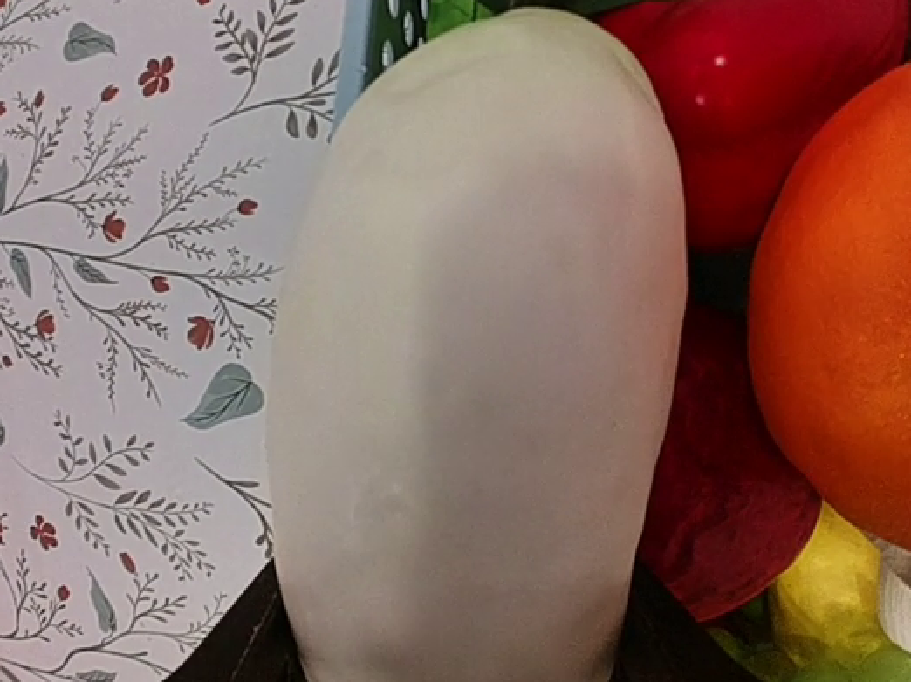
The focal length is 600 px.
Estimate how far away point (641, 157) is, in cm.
6.6
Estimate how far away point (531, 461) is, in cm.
6.1
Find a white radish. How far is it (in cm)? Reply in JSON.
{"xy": [475, 346], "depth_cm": 6.0}
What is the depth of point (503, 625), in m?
0.062
